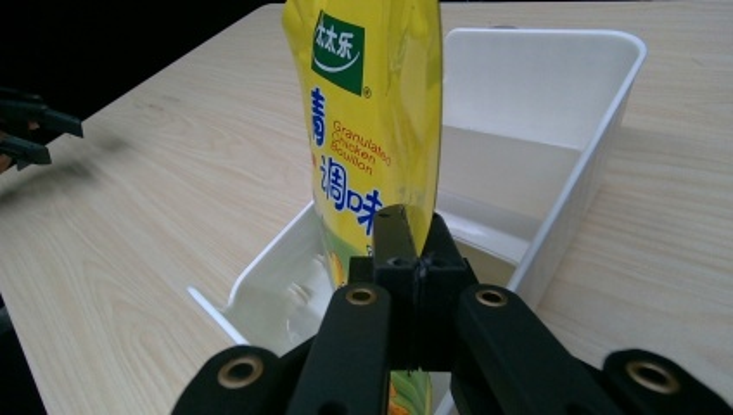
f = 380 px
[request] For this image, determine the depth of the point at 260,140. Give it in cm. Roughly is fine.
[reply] 41 cm
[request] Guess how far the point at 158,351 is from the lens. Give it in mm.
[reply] 261 mm
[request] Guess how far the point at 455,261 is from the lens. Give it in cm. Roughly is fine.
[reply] 8 cm
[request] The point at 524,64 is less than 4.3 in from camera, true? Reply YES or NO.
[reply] NO
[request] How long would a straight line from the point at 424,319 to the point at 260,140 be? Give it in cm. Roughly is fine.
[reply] 36 cm
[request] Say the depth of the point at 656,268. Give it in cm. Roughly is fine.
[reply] 20 cm
